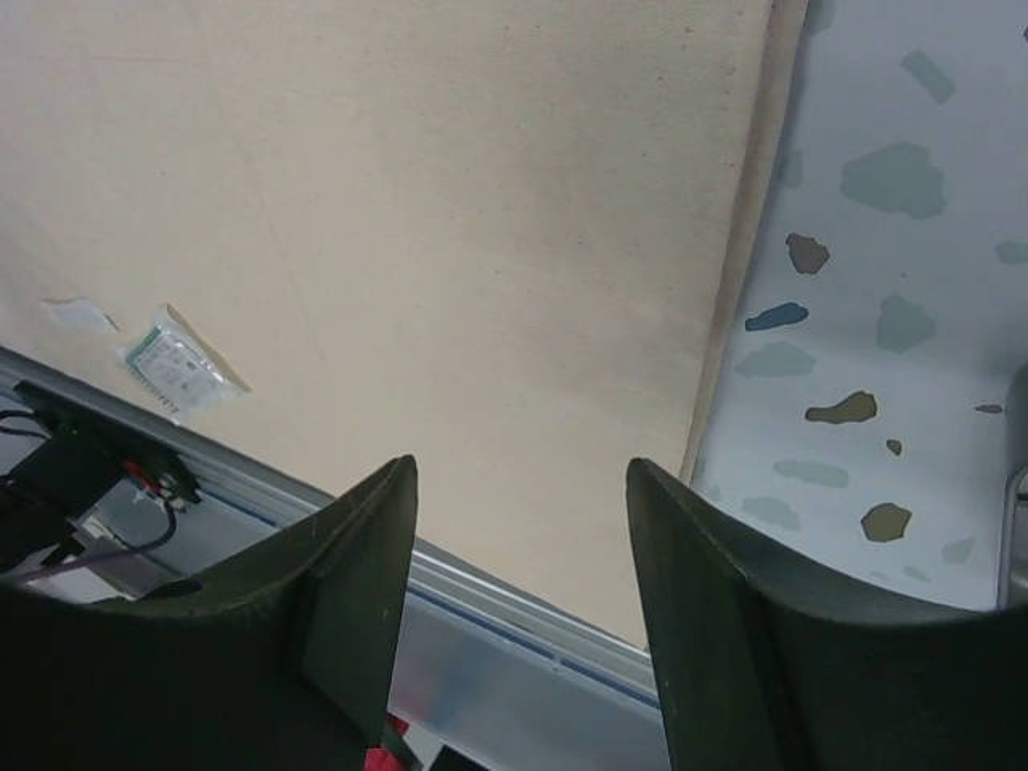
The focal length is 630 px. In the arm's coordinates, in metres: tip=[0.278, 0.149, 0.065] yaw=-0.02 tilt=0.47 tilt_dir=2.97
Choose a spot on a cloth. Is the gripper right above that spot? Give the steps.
Cloth: at (444, 217)
Going straight down, the gripper lands at: (605, 340)
Error right in the image ≈ -0.052 m
Error up in the image ≈ 0.026 m
Image right, in the arm's axes = (cos(yaw), sin(yaw)) = (cos(-0.02), sin(-0.02)) = (1.000, -0.020)
Image up, in the arm's axes = (-sin(yaw), cos(yaw)) = (0.020, 1.000)
Move = error right * image right + error up * image up = -0.052 * (1.000, -0.020) + 0.026 * (0.020, 1.000) = (-0.051, 0.027) m
New position = tip + move = (0.278, 0.149) + (-0.051, 0.027) = (0.227, 0.176) m
Distance to move = sqrt((-0.051)^2 + 0.027^2) = 0.058 m
Lined up (within 0.02 m)? 0.058 >= 0.02, so no
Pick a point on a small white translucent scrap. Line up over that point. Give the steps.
Small white translucent scrap: at (76, 314)
Going straight down, the gripper lands at: (605, 340)
Error right in the image ≈ -0.330 m
Error up in the image ≈ -0.114 m (measured in the arm's xy plane; from this camera angle, the point appears above the landing spot)
Image right, in the arm's axes = (cos(yaw), sin(yaw)) = (cos(-0.02), sin(-0.02)) = (1.000, -0.020)
Image up, in the arm's axes = (-sin(yaw), cos(yaw)) = (0.020, 1.000)
Move = error right * image right + error up * image up = -0.330 * (1.000, -0.020) + (-0.114) * (0.020, 1.000) = (-0.332, -0.107) m
New position = tip + move = (0.278, 0.149) + (-0.332, -0.107) = (-0.054, 0.042) m
Distance to move = sqrt((-0.332)^2 + (-0.107)^2) = 0.349 m
Lined up to begin with (within 0.02 m)? 0.349 >= 0.02, so no
